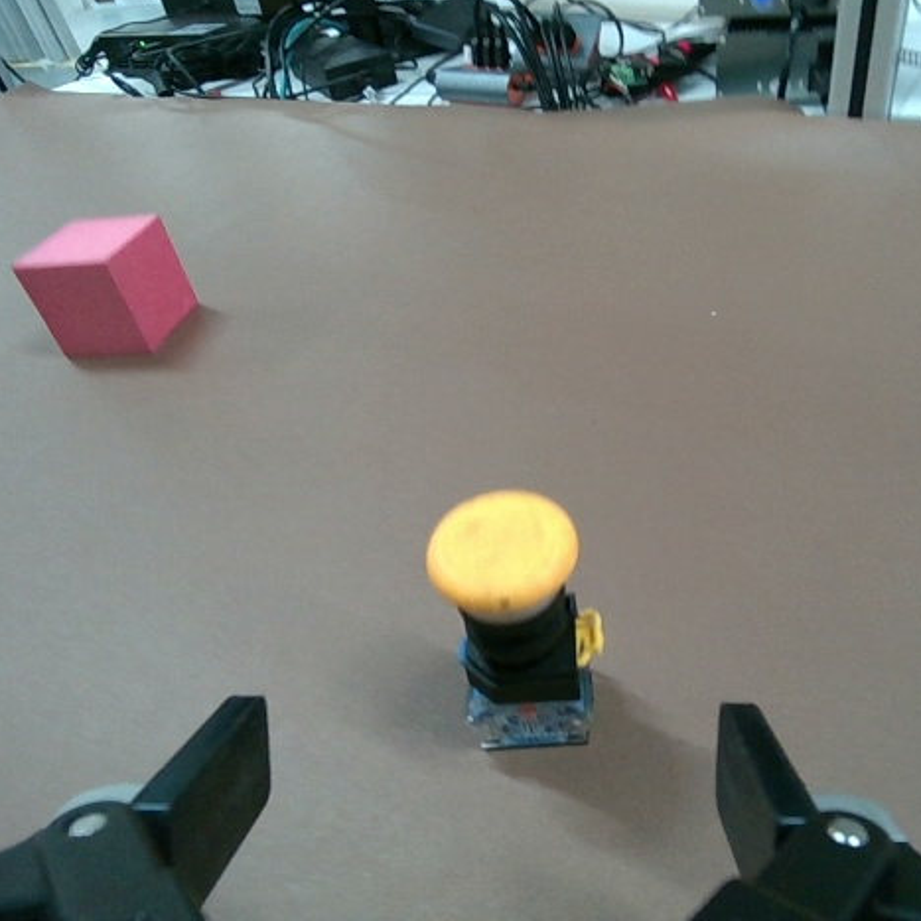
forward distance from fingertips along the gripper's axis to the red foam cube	0.260 metres
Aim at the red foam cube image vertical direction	Up
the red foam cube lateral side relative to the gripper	Left
